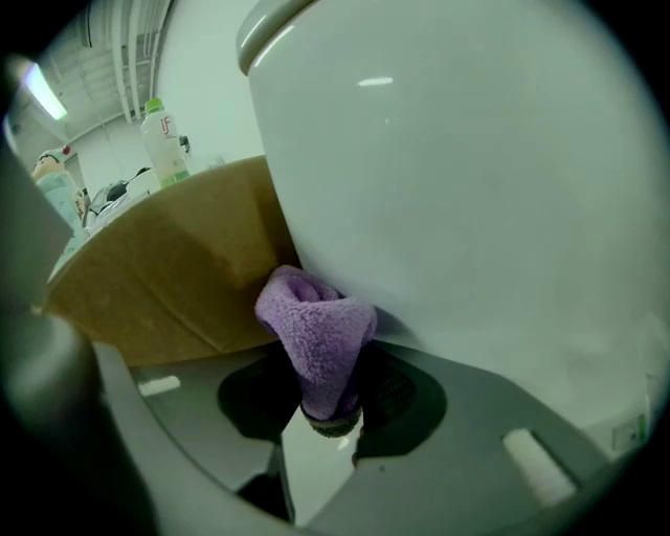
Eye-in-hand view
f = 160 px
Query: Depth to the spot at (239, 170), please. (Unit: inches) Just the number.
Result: 3.4
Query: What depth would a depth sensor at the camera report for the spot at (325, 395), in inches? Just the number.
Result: 2.8
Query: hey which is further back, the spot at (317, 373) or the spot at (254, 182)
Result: spot at (254, 182)
